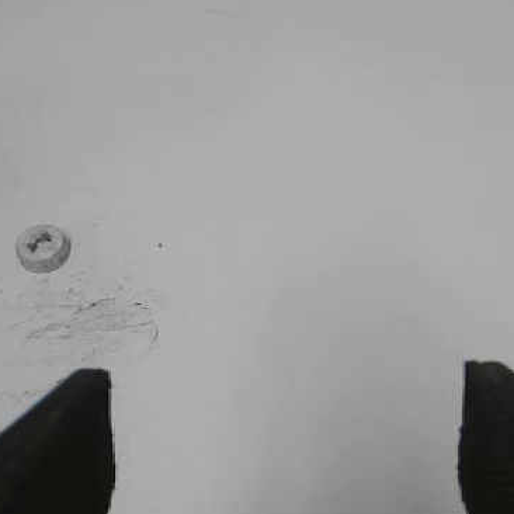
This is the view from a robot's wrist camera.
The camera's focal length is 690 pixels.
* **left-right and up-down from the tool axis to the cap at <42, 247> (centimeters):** left by 15; down by 9
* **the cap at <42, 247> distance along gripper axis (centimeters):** 29
